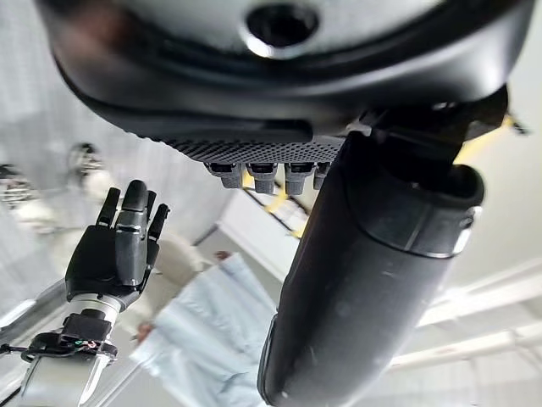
Which one's further back, the spot at (317,236) or the spot at (112,280)? Answer: the spot at (112,280)
Distance of the spot at (80,282) from the lens? Answer: 272 mm
Give me the direct distance from the spot at (369,298) to the spot at (373,342). Answer: 17 mm
Report the depth value at the spot at (373,342). Answer: 73 mm
The spot at (317,236) from the spot at (112,280), distance? Answer: 291 mm
